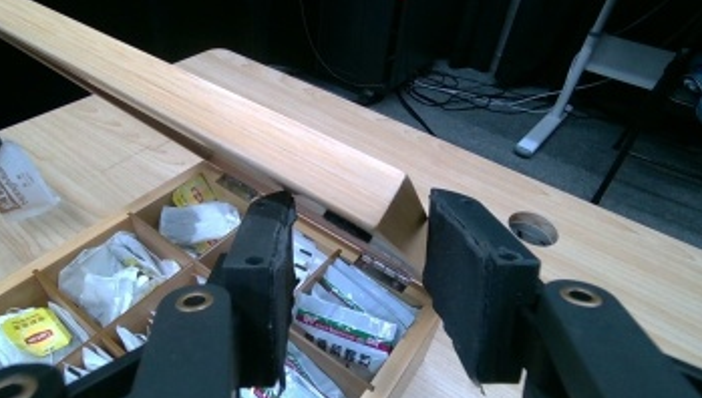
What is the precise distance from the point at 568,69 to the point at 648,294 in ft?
6.75

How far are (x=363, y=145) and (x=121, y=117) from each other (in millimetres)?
304

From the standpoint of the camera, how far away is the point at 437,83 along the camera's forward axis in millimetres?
2237

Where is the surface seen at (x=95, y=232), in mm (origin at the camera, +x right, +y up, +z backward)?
(-177, -23, -293)

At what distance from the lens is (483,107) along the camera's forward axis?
2090 mm

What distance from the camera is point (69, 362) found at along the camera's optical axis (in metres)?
0.23

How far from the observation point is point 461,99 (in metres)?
2.14

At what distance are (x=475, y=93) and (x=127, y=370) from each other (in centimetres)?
228.2

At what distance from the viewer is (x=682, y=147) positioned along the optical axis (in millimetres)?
1998

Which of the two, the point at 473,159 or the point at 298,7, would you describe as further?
the point at 298,7

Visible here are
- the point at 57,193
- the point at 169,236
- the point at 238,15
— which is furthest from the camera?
the point at 238,15

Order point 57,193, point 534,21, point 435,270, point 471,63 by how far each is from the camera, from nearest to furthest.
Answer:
point 435,270 → point 57,193 → point 534,21 → point 471,63

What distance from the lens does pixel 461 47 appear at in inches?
92.07

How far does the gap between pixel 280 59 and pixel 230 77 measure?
1.45 meters

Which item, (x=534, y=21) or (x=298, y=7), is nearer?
(x=298, y=7)

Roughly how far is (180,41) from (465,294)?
5.046 feet

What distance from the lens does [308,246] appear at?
0.32 m

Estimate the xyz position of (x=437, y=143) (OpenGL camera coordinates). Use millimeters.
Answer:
(108, 70, -559)

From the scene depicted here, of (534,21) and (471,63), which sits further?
(471,63)

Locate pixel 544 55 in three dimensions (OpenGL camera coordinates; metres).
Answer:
(0.943, 0.706, -2.181)

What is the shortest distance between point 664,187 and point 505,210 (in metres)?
1.66

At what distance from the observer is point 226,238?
1.020ft

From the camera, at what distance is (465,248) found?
0.08 m
